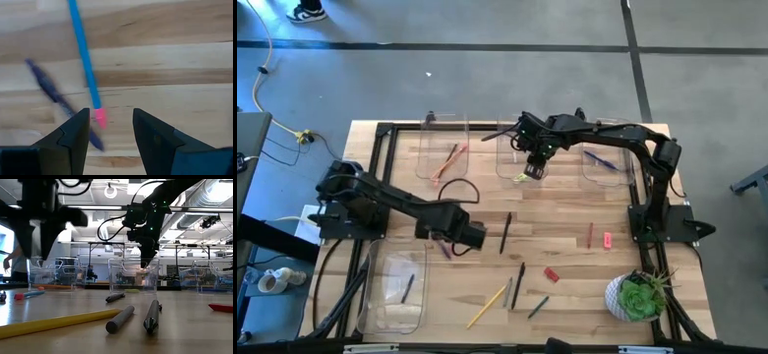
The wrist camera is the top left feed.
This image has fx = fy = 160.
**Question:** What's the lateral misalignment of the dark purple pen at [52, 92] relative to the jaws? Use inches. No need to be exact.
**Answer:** Compared with the fingertips, the dark purple pen at [52, 92] sits off to the side by 3 in to the left.

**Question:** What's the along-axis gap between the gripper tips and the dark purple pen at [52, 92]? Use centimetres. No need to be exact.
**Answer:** Along the gripper's pointing direction, the dark purple pen at [52, 92] lies ahead of the fingertips by 8 cm.

